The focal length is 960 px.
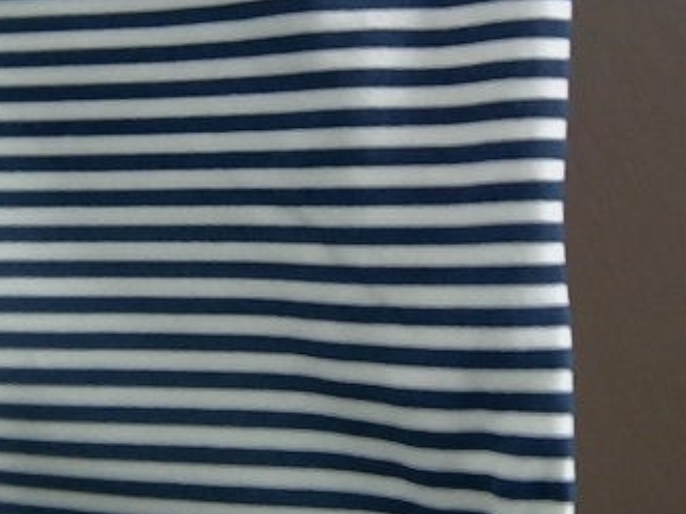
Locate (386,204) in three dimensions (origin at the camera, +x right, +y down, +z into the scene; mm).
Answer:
(8, -10, 175)

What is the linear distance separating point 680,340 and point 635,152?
0.037 metres

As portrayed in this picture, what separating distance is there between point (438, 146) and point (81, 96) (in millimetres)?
73

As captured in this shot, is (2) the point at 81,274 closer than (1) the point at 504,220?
No

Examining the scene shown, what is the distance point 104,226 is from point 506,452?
8.9 centimetres

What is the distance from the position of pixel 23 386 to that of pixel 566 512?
0.107 meters

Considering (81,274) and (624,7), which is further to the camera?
(81,274)

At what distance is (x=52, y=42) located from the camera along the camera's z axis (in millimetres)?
197

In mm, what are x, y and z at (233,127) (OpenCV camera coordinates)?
(-21, -25, 185)

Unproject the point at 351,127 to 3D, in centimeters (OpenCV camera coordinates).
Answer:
(0.2, -2.4, 17.7)

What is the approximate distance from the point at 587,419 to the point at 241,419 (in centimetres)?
6.5

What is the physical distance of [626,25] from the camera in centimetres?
17.3

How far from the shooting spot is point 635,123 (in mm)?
174

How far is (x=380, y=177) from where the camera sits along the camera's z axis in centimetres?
17.5

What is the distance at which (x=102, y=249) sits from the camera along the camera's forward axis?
19.2 centimetres

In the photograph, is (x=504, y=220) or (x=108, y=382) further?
(x=108, y=382)

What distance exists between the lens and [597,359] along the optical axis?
0.179m

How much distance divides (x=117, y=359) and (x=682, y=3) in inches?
4.98

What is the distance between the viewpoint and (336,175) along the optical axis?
0.178 meters

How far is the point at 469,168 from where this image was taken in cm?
17.1

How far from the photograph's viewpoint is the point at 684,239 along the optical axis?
0.175 metres
